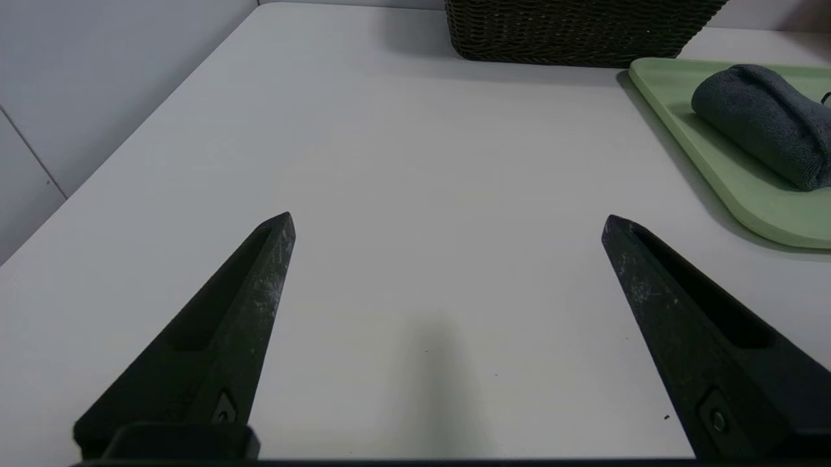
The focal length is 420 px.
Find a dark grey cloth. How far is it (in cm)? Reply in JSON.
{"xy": [774, 122], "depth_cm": 29.6}
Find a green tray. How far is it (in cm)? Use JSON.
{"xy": [783, 213], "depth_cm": 27.4}
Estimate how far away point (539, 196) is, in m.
0.279
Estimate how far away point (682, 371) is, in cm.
8.7
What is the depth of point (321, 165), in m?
0.296
